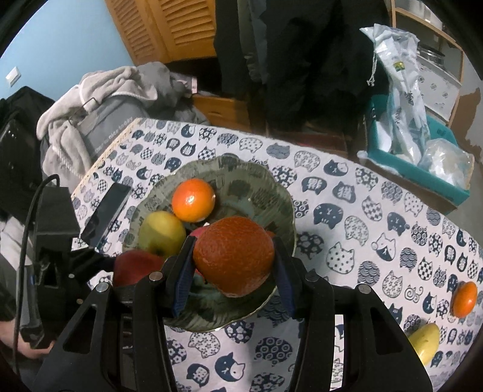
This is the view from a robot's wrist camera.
### What 3D move in camera directions (left/right, up/down, forward/back) takes the mottled green bowl near (x=247, y=189) to the position of the orange near (x=193, y=197)? No need to be exact.
left: 0.08 meters, then down: 0.01 meters, then back: 0.05 meters

### Looking at the gripper camera image, is the orange near (x=193, y=197) narrower than 0.03 meters? Reply YES or NO.
NO

### Seen from the wrist camera, is moving the yellow fruit near (x=161, y=232) toward the mottled green bowl near (x=247, y=189) a move to the right or to the left?
right

